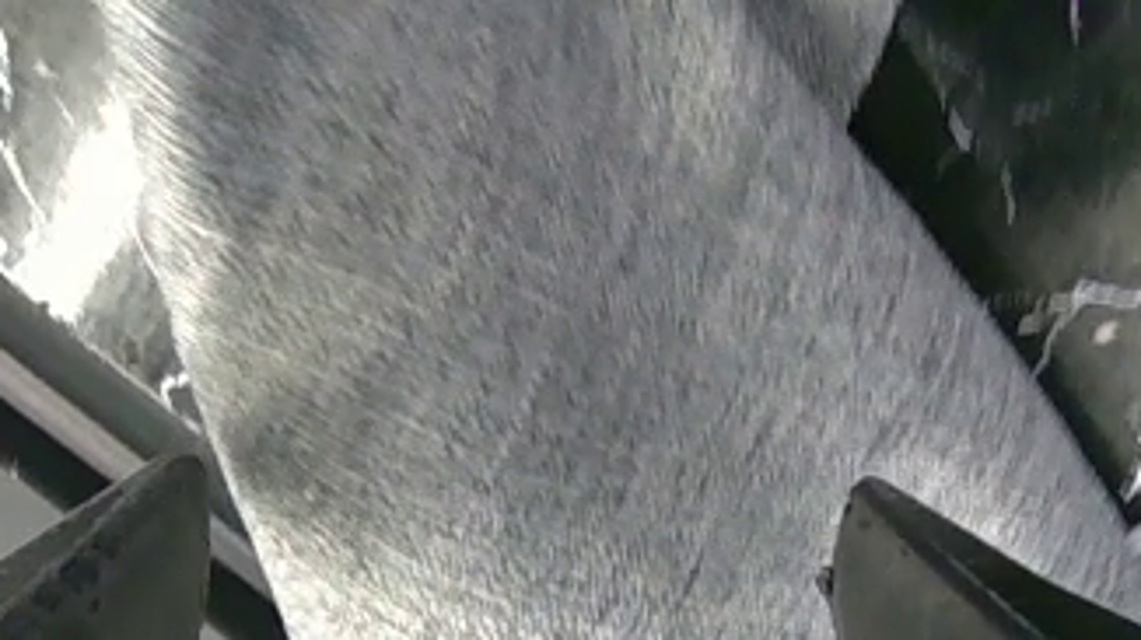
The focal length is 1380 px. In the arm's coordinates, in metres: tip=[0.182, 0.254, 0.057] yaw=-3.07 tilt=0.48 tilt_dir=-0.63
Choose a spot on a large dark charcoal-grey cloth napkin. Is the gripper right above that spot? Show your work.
Large dark charcoal-grey cloth napkin: pixel (558, 309)
Going straight down, the gripper lands at: (505, 501)
Error right in the image: about 0.001 m
Error up in the image: about 0.019 m
Image right, in the arm's axes = (cos(yaw), sin(yaw)) = (cos(-3.07), sin(-3.07)) = (-0.997, -0.072)
Image up, in the arm's axes = (-sin(yaw), cos(yaw)) = (0.072, -0.997)
Move = error right * image right + error up * image up = 0.001 * (-0.997, -0.072) + 0.019 * (0.072, -0.997) = (0.000, -0.019) m
New position = tip + move = (0.182, 0.254) + (0.000, -0.019) = (0.182, 0.235) m
Distance to move = sqrt(0.000^2 + (-0.019)^2) = 0.019 m
Lined up (within 0.02 m)? 0.019 < 0.02, so yes
